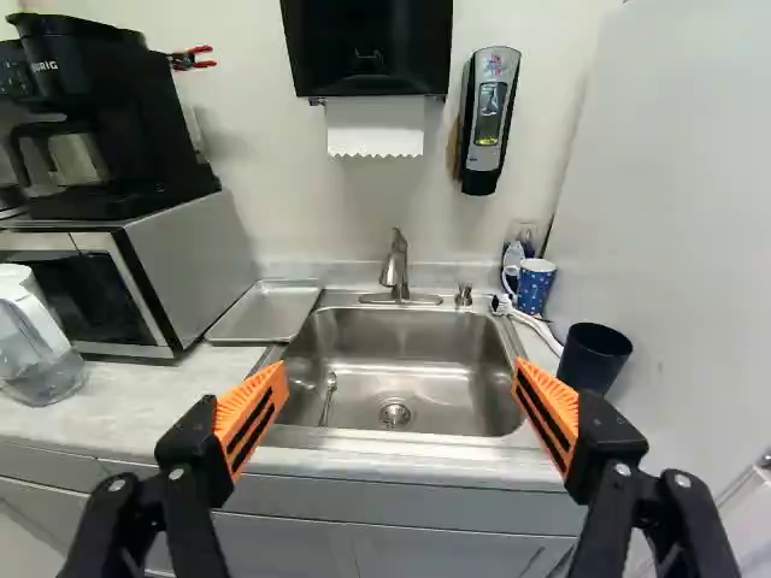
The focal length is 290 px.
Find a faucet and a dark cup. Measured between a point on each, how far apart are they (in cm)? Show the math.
Faucet: pixel (394, 265), depth: about 64.3 cm
Dark cup: pixel (595, 354), depth: about 42.9 cm
Difference in the image plane: about 34.4 cm
Depth difference = 64.3 - 42.9 = 21.4 cm
Distance = sqrt(difference in the image plane^2 + depth difference^2) = sqrt(34.4^2 + 21.4^2) = 40.5 cm
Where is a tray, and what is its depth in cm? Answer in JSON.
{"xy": [271, 312], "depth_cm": 81.5}
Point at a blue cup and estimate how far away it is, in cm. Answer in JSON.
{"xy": [536, 271], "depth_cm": 73.3}
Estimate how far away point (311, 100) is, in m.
0.591
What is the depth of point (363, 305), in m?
0.874
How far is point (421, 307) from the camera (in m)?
0.856
